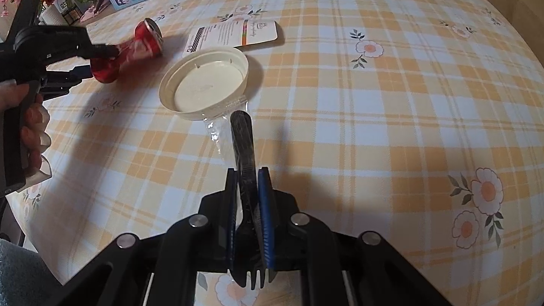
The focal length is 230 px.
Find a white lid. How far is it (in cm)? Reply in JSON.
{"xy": [211, 77], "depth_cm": 23.6}
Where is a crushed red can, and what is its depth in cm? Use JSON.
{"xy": [144, 45], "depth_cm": 25.9}
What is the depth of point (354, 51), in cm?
21.2
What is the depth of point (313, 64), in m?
0.213
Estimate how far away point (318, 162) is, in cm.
15.3
